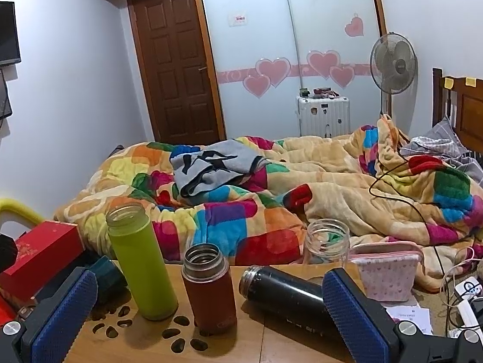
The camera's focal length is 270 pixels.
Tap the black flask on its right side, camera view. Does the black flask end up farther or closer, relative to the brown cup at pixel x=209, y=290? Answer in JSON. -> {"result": "closer"}
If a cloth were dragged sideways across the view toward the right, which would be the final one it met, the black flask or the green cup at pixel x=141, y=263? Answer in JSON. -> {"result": "the black flask"}
